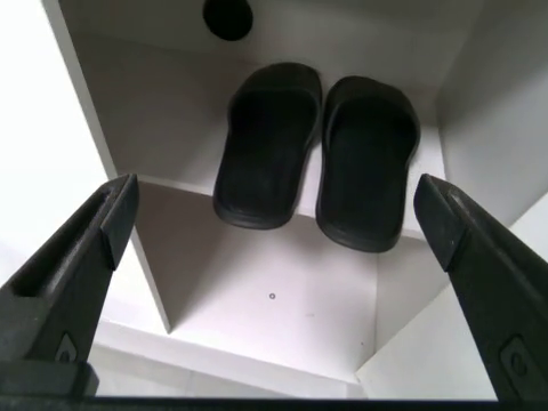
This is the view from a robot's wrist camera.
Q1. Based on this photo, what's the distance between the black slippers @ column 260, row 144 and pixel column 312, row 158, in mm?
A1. Around 49 mm, point to point.

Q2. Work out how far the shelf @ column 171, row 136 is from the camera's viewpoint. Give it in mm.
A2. It's roughly 382 mm from the lens.

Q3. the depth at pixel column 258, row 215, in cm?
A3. Roughly 31.1 cm.

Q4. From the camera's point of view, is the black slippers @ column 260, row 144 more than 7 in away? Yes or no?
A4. yes

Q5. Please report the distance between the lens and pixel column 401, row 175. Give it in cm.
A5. Pixel column 401, row 175 sits about 32.8 cm away.

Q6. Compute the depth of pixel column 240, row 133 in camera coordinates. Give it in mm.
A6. Somewhere near 340 mm.

